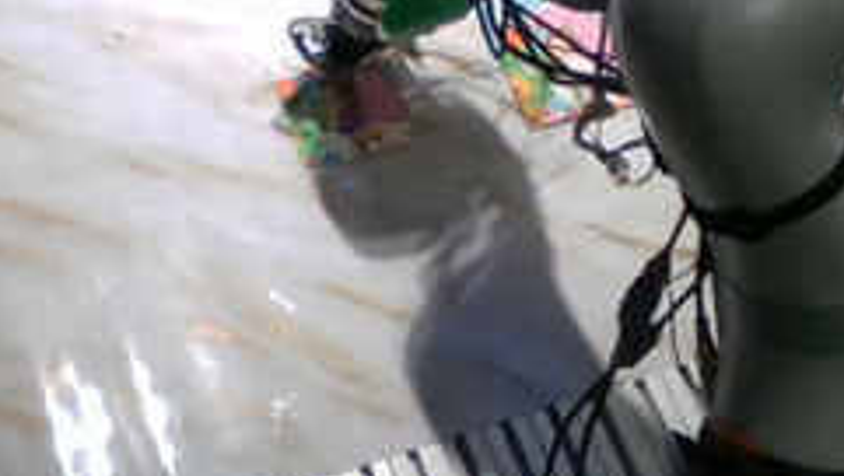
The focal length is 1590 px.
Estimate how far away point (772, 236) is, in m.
0.878
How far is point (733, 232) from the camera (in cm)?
89.8
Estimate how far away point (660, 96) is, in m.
0.844
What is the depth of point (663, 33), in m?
0.820
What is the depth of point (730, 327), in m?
0.949
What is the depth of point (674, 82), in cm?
82.9
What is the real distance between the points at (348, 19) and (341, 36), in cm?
3.9
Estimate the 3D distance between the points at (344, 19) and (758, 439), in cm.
59.7
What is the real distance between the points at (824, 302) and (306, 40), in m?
0.652
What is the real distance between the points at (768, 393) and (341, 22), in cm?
59.9
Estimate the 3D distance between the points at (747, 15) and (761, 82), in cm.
3.8
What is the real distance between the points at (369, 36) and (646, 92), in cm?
57.1
